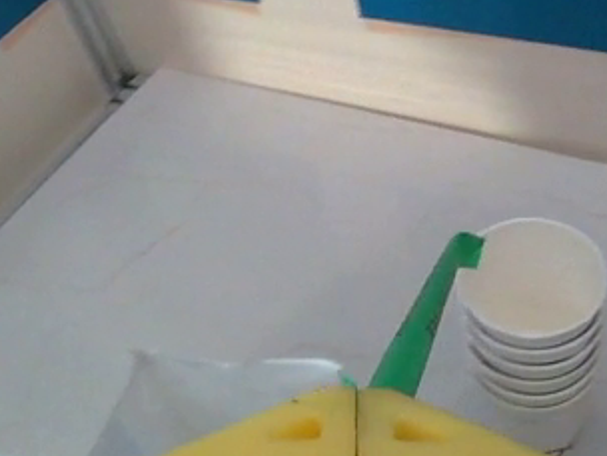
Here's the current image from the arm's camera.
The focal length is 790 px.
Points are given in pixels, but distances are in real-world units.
**Question:** How far apart, point to point, are pixel 256,407 and pixel 154,367? Tell me briefly.
**Answer:** Straight line: 5.3 centimetres.

**Question:** Check which of pixel 496,389 and pixel 414,195 is farther from the camera. Tell me briefly.
**Answer:** Pixel 414,195 is further away.

**Question:** Can you tell how far pixel 530,133 is from the camera? Tell me briefly.
**Answer:** Estimated at 78.9 centimetres.

**Question:** What's the spatial distance between pixel 530,133 and pixel 496,389? Tell me briefly.
**Answer:** My estimate is 36.9 centimetres.

**Question:** Estimate the distance that separates pixel 216,221 and pixel 414,195. Tell me briefly.
**Answer:** That's roughly 20.6 centimetres.

